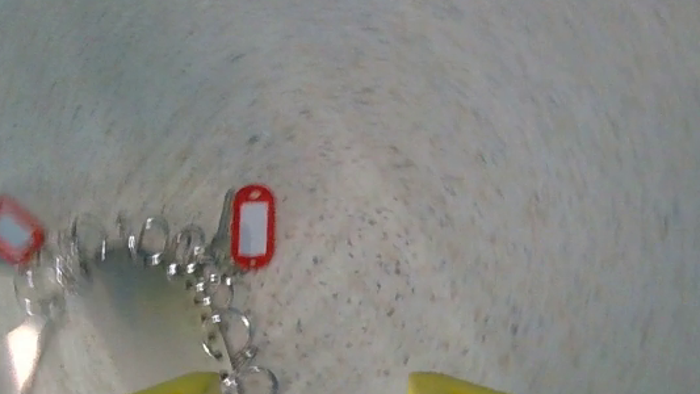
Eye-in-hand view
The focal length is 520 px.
[INFO] range to the red tag at <252, 226>: 0.27 m
[INFO] the red tag at <252, 226> breadth: 0.02 m
